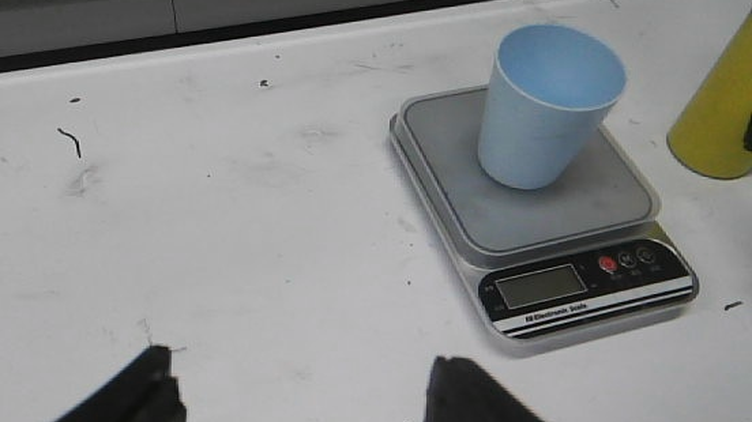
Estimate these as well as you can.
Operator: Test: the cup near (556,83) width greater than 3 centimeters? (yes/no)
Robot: yes
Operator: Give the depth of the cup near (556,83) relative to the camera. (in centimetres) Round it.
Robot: 43
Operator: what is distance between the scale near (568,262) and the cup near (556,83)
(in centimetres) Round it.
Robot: 11
